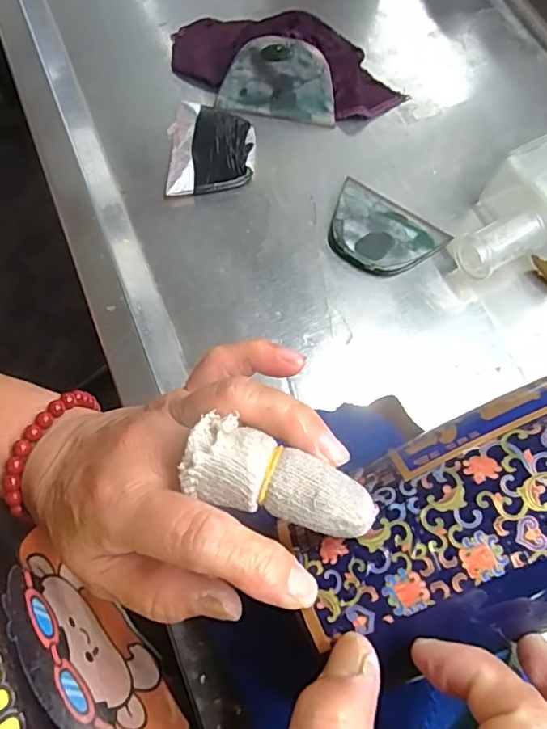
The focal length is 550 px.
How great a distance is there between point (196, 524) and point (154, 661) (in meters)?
0.156

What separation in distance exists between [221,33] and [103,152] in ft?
0.466

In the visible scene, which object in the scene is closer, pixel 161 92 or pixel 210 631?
pixel 210 631

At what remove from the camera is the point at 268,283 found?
36.1 centimetres

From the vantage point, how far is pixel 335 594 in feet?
0.622

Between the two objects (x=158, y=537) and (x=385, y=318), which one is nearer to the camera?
(x=158, y=537)

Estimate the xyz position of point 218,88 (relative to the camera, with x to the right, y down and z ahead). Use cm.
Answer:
(-4.3, -21.3, 42.1)

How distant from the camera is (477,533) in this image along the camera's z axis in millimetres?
183

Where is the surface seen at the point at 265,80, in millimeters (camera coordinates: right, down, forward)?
(-6, -214, 410)

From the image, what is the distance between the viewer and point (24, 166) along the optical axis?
1.064 meters

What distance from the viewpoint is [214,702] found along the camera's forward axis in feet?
0.833

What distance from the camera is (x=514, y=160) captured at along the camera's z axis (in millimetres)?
356

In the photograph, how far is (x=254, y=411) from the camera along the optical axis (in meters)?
0.197

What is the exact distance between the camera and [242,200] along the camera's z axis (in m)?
0.386

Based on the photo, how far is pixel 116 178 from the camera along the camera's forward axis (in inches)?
15.27

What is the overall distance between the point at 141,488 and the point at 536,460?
0.137 m

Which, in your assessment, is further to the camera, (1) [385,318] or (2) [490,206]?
(2) [490,206]

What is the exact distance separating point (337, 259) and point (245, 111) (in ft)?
0.474

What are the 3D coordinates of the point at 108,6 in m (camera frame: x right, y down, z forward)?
(-0.139, -0.302, 0.460)

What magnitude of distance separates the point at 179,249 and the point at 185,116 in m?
0.113

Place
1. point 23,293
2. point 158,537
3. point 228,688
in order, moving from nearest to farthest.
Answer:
point 158,537 < point 228,688 < point 23,293

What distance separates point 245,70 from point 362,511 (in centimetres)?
35.4

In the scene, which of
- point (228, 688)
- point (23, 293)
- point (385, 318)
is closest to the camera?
point (228, 688)
